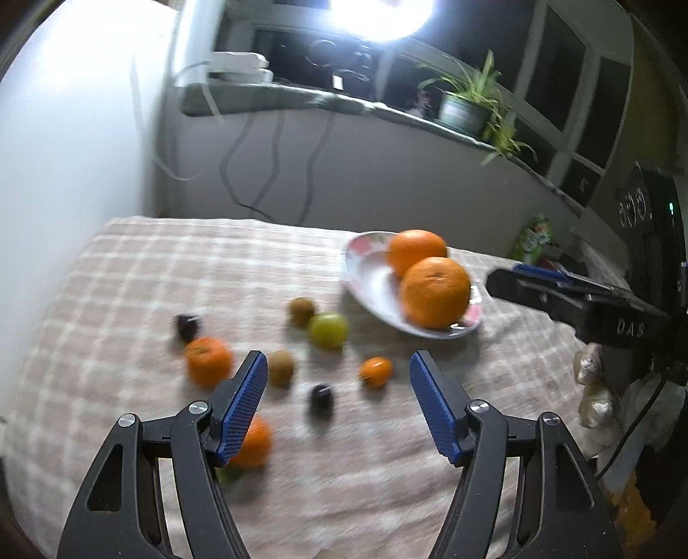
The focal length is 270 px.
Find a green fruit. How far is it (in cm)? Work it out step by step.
Pixel: (329, 329)
Opposite edges: (307, 331), (348, 331)
Size in the image = 348 - 307 = 41 px
Physical size ~ 3.6 cm
Depth = focal length * physical size / size in the image = 270 * 3.6 / 41 = 23.7 cm
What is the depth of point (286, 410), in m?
0.179
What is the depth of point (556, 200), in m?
0.742
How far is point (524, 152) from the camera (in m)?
1.360
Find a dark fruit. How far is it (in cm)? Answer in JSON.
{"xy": [323, 398], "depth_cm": 17.6}
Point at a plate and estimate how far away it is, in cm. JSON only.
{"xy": [370, 284], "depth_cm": 30.0}
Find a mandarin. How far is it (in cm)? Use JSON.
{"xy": [207, 360], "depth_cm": 16.7}
